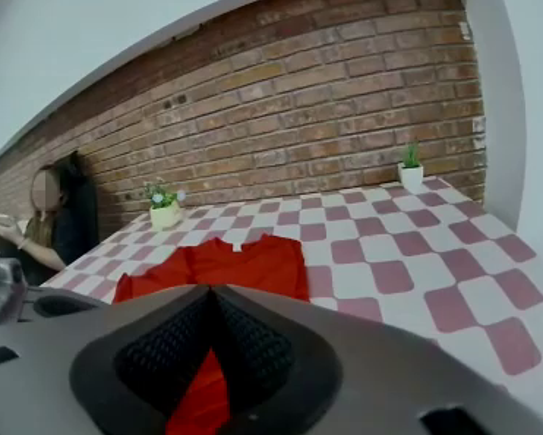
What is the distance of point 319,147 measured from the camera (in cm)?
72.5

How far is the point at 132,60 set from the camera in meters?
0.634

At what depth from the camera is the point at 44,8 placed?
38.3 cm

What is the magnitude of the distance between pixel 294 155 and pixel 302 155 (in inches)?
0.98

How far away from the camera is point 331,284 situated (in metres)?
0.401

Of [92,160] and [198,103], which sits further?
[92,160]

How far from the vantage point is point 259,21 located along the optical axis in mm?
553

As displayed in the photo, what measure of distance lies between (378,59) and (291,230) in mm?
585

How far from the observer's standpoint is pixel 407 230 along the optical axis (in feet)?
1.610

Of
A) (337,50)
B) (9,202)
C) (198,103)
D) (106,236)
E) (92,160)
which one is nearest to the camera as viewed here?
(337,50)

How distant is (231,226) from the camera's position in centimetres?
67.7

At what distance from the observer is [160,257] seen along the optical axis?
564 mm

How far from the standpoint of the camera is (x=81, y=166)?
35.67 inches

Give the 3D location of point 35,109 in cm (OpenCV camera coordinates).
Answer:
(-119.6, -52.6, 63.9)

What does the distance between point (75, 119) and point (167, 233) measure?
0.865 m

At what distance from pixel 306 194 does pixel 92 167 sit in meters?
1.069

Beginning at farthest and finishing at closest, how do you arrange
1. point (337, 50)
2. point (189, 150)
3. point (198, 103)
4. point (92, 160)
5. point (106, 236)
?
point (106, 236), point (92, 160), point (189, 150), point (198, 103), point (337, 50)

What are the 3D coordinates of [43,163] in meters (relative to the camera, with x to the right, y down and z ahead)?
(-1.507, -0.308, 0.954)

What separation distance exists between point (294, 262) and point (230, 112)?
554 millimetres

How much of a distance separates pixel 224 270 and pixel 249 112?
52.4 centimetres

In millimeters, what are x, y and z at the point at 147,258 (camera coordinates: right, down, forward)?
(-343, 127, 564)

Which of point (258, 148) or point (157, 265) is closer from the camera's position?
point (157, 265)
